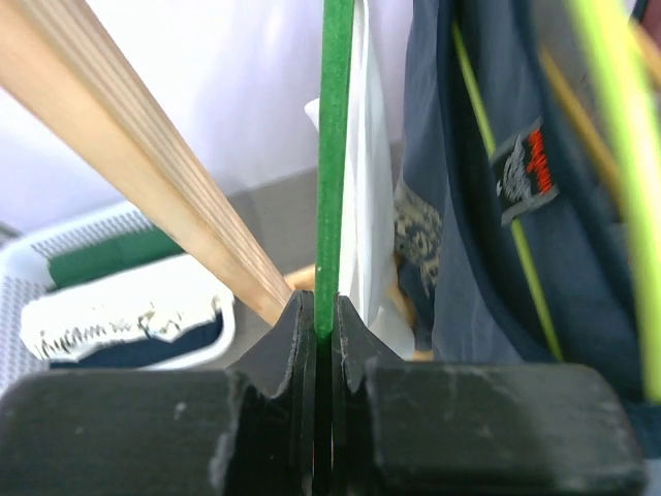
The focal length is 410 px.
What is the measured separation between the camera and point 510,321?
19.9 cm

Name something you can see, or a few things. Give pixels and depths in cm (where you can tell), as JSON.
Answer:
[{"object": "white basket", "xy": [124, 320], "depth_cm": 52.0}, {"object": "thin green hanger", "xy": [333, 156]}]

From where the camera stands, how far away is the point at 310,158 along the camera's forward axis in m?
0.69

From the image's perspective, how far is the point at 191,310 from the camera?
52.1 cm

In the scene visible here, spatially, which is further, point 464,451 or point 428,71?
point 428,71

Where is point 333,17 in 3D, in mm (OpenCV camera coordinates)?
(0, -57, 98)

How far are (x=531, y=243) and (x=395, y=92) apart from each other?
0.48 meters

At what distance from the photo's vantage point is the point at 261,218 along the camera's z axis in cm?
68.0

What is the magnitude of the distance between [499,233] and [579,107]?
0.314ft

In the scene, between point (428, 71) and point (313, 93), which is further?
point (313, 93)

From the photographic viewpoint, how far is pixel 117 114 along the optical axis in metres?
0.12

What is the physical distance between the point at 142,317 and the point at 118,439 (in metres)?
0.54

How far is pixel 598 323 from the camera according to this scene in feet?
0.51

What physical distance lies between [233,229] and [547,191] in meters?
0.15

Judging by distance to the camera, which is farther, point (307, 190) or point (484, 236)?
point (307, 190)

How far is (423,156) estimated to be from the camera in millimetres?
330

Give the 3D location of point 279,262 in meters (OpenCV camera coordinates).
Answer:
(-0.082, 0.020, 0.642)

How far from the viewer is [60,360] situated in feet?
1.82
